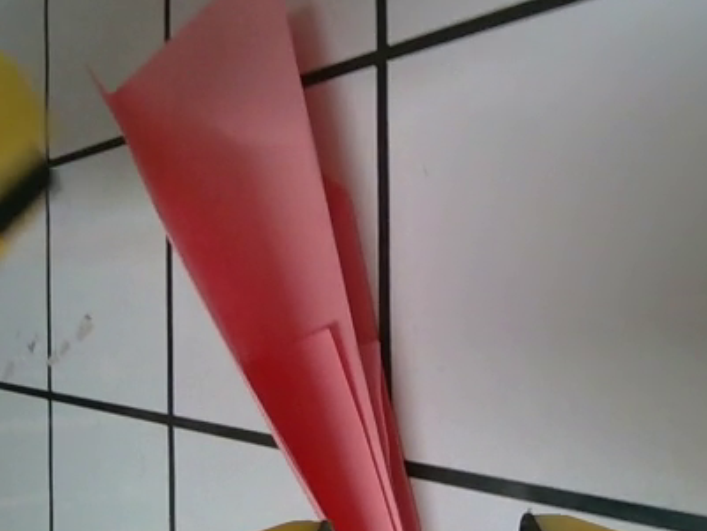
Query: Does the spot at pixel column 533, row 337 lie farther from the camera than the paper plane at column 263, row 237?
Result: no
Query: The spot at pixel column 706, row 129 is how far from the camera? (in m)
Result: I'd estimate 0.117 m.
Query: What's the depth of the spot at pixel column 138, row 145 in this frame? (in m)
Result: It's about 0.236 m away.
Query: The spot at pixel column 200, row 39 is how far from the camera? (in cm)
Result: 21.4 cm from the camera.
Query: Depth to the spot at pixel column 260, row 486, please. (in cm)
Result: It's roughly 20.4 cm from the lens.
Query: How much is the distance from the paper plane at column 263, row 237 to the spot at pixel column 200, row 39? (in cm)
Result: Around 6.5 cm.
